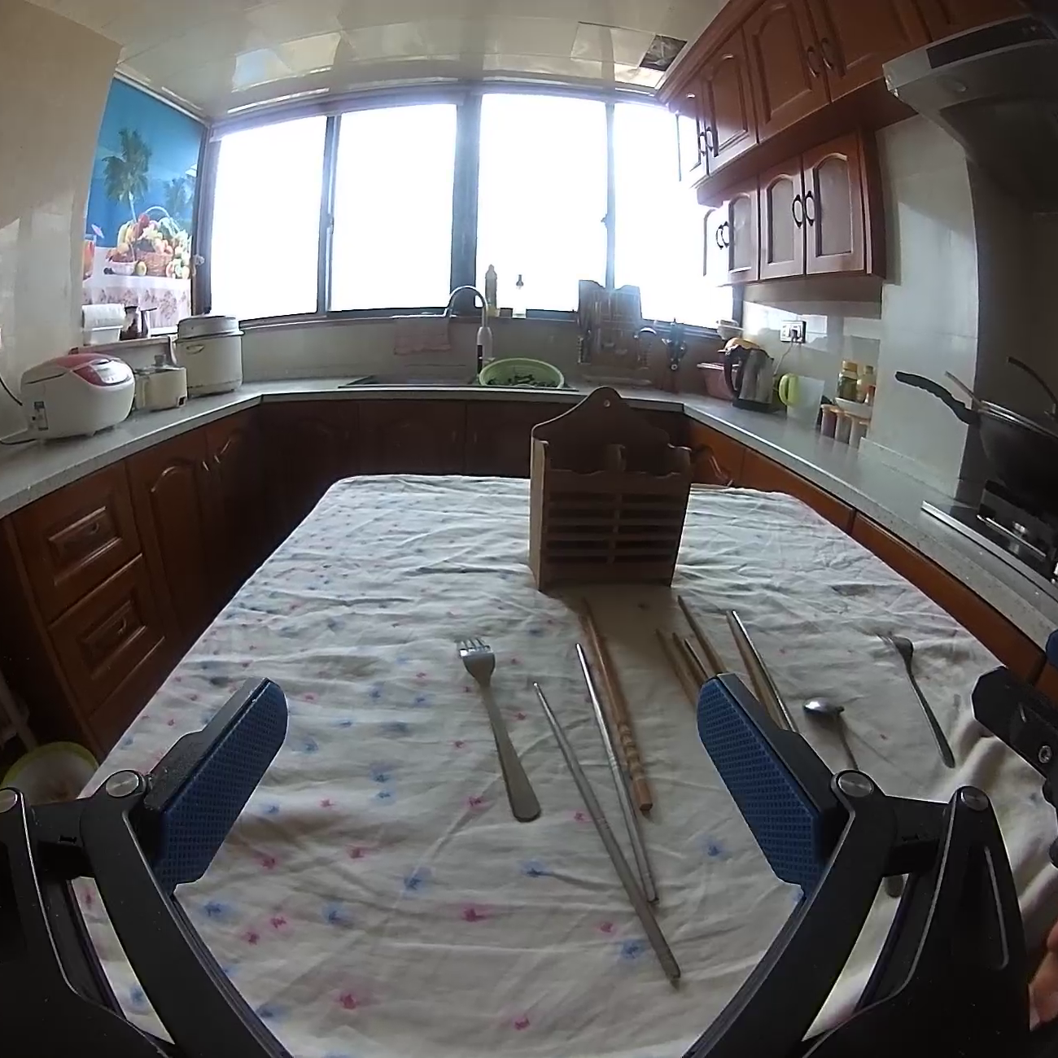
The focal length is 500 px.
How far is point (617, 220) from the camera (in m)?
1.949
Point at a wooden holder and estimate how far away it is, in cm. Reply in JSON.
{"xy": [608, 479], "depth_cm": 44.0}
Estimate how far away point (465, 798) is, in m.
0.247
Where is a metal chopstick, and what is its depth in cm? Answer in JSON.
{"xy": [572, 762], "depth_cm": 27.3}
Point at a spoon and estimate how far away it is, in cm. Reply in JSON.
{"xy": [829, 714], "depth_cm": 28.8}
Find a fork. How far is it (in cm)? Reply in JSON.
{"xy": [477, 655], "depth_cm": 35.5}
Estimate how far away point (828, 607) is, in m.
0.435
